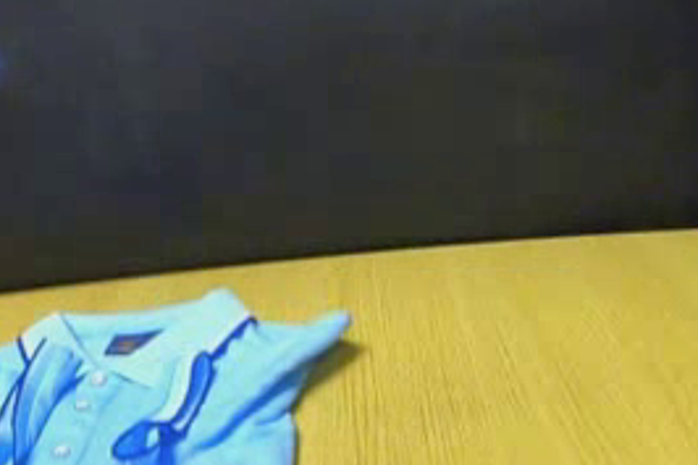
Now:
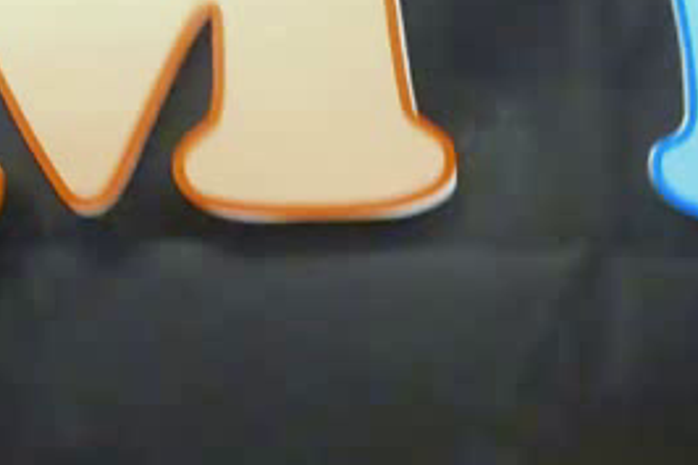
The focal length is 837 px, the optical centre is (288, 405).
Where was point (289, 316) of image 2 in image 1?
out of view
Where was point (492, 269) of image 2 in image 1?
out of view
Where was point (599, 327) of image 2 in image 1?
out of view
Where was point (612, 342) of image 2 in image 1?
out of view
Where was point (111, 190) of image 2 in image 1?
out of view
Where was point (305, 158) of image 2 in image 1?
out of view
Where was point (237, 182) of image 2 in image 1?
out of view
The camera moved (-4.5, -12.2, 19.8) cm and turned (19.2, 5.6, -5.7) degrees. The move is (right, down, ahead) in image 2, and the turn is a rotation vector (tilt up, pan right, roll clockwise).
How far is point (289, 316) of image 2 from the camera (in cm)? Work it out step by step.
In image 1: out of view, so can't triangulate
Estimated depth ≈ 43.3 cm
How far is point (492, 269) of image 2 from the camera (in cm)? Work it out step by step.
In image 1: out of view, so can't triangulate
Estimated depth ≈ 43.4 cm
